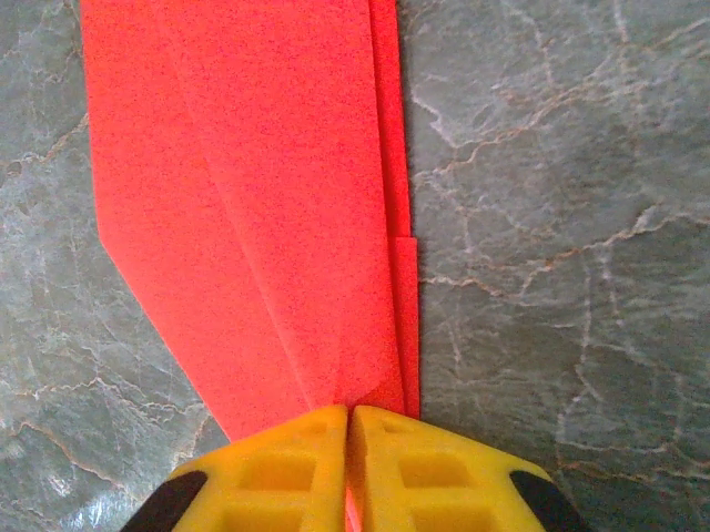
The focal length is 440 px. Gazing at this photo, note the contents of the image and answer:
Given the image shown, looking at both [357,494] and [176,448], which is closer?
[357,494]

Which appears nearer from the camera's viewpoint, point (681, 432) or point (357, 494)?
point (681, 432)

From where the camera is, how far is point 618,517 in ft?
0.225

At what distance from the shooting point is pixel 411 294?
0.080 m

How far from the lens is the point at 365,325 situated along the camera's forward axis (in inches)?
3.25

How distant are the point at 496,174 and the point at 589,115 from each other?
15 mm

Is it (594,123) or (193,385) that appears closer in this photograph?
(594,123)

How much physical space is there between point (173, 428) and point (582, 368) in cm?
11.1

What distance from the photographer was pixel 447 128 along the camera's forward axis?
0.074 meters

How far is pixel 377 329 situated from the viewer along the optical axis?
8.1 centimetres

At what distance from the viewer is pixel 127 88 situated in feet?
0.351

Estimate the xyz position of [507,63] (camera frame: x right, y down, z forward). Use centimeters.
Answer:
(2.3, -3.1, 6.8)

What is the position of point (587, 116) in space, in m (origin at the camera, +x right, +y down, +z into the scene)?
(0.034, -0.021, 0.063)

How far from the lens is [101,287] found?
13.4 cm

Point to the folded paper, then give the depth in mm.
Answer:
(277, 200), 86 mm

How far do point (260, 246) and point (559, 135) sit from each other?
0.059m

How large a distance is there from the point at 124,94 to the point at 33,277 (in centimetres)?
9.0

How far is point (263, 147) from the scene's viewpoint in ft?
0.281
